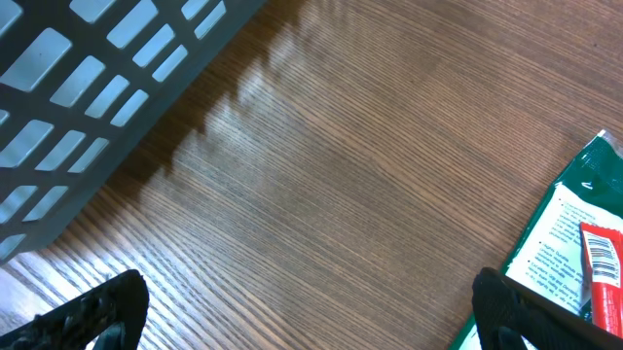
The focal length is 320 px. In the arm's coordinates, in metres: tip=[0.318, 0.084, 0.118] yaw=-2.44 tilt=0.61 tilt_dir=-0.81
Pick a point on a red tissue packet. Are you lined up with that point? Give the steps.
Red tissue packet: at (602, 238)
Spot straight below the gripper: (318, 252)
Error right in the image ~ 0.183 m
Error up in the image ~ 0.012 m
Image right, in the arm's axes = (cos(yaw), sin(yaw)) = (cos(-2.44), sin(-2.44)) = (-0.764, -0.645)
Image up, in the arm's axes = (-sin(yaw), cos(yaw)) = (0.645, -0.764)
Move = error right * image right + error up * image up = 0.183 * (-0.764, -0.645) + 0.012 * (0.645, -0.764) = (-0.132, -0.127) m
Goal = tip + move = (0.318, 0.084) + (-0.132, -0.127) = (0.186, -0.043) m
Length of the move = sqrt((-0.132)**2 + (-0.127)**2) = 0.183 m
Lined up (within 0.02 m)? 0.183 >= 0.02, so no
